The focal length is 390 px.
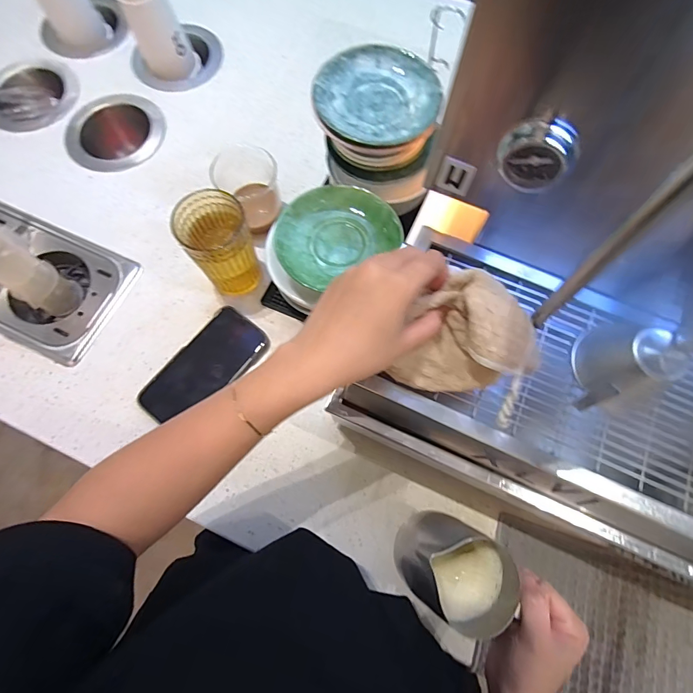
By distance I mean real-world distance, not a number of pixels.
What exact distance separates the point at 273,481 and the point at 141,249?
14.25 inches

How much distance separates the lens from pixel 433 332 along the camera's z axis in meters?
0.28

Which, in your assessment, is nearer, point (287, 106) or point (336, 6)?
point (287, 106)

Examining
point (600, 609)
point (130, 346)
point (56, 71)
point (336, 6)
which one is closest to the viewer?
point (600, 609)

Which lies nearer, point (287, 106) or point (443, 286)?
point (443, 286)

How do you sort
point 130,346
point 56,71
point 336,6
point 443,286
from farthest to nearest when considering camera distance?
point 336,6 → point 56,71 → point 130,346 → point 443,286

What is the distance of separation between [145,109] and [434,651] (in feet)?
2.57

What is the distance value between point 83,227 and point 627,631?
2.679 feet

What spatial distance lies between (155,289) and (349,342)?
382mm

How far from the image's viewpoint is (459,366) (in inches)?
11.72

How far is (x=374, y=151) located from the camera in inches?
16.98

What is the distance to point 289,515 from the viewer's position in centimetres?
44.2

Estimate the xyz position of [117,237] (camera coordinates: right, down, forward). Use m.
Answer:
(-0.318, -0.152, 0.538)

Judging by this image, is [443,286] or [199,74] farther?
[199,74]

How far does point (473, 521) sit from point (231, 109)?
682 millimetres

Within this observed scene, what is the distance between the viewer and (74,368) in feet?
1.59

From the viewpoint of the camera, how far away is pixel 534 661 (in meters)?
0.28

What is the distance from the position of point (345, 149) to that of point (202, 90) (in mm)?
345

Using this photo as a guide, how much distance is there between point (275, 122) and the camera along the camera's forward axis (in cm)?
60.3

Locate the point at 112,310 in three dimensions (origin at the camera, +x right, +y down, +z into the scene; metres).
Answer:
(-0.306, -0.047, 0.507)

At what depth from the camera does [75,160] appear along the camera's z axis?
0.57 meters

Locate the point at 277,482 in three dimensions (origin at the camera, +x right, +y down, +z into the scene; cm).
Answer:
(-8.0, 15.7, 44.9)

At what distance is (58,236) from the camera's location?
534mm
